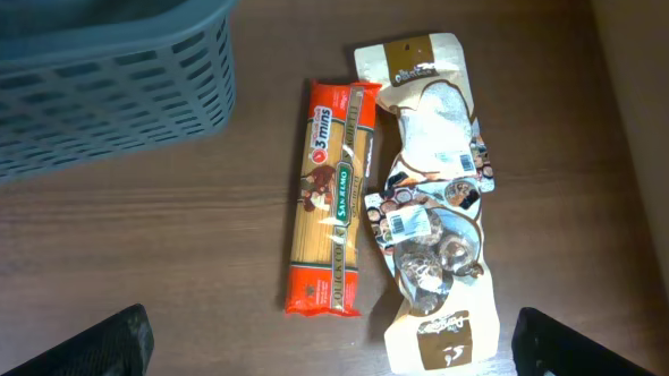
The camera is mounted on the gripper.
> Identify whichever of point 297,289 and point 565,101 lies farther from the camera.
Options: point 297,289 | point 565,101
point 565,101
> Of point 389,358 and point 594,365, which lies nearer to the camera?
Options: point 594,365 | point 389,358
point 594,365
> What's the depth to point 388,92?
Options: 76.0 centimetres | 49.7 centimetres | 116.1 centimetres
49.7 centimetres
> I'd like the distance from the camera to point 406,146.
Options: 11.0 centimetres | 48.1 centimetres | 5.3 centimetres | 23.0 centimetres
48.1 centimetres
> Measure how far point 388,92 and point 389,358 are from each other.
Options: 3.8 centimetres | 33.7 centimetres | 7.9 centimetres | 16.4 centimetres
33.7 centimetres
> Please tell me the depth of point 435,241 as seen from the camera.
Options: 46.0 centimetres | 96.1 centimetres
46.0 centimetres
